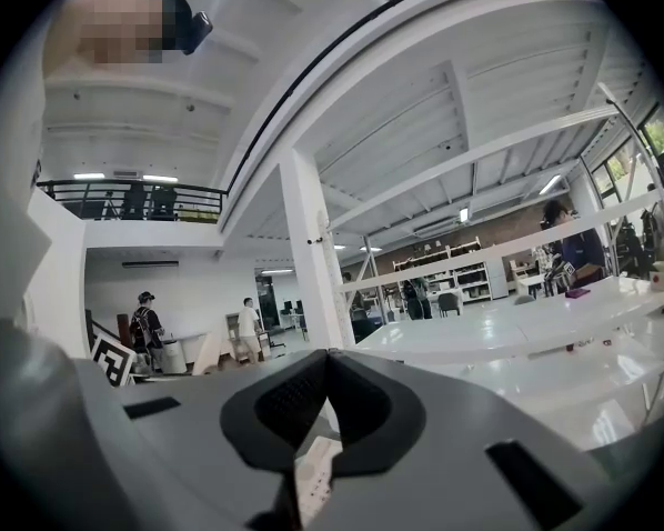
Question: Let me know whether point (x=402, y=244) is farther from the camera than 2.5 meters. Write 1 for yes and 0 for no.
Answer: 1

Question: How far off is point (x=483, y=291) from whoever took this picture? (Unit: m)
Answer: 3.920 meters.

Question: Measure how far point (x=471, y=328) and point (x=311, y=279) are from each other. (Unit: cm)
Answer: Estimated: 105.6 centimeters.

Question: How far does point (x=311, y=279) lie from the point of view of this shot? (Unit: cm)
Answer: Close to 109.9 centimeters.

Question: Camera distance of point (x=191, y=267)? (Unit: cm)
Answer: Close to 324.3 centimeters.

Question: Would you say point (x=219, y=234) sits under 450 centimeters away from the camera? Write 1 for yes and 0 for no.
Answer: 1

